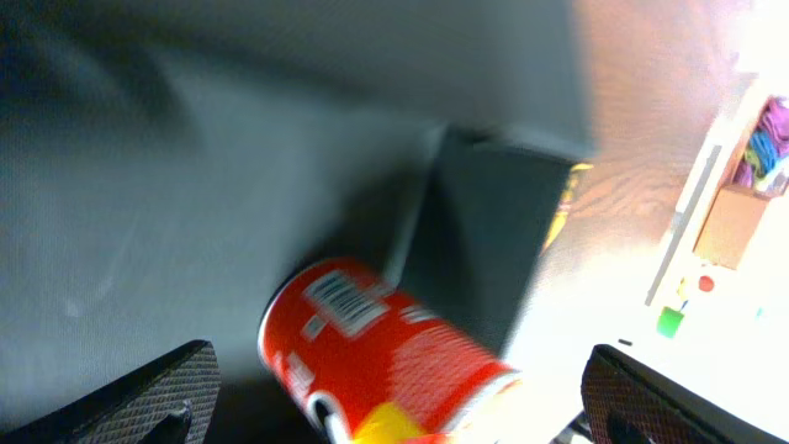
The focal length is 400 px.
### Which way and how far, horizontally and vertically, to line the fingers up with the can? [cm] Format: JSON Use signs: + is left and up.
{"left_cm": 0.2, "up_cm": -4.1}

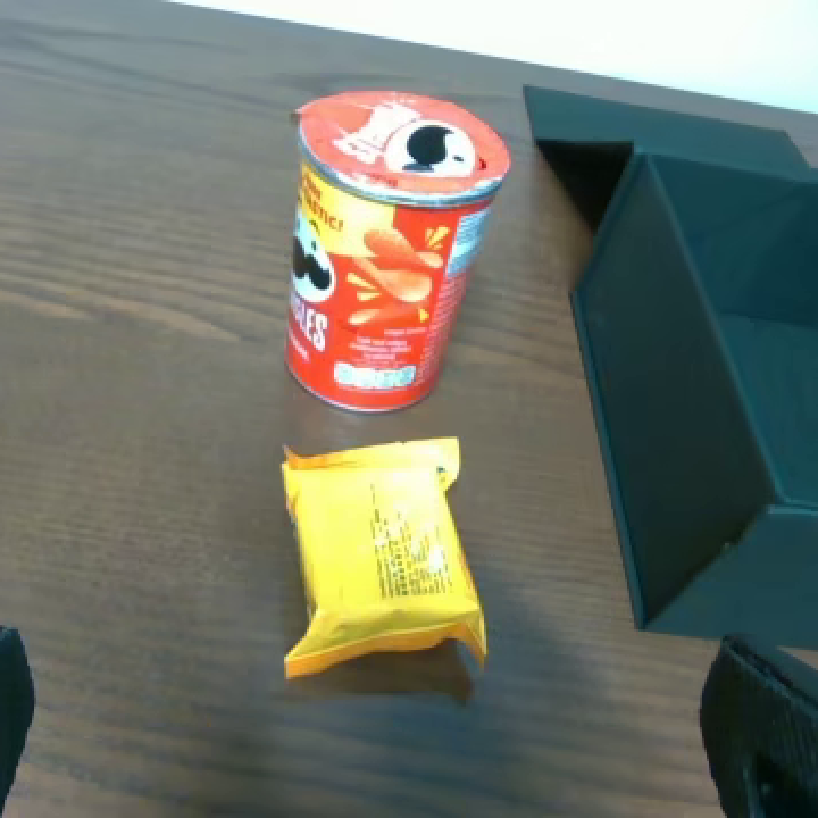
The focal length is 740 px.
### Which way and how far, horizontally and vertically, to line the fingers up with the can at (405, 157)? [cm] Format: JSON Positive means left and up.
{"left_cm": -1.4, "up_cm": 4.0}

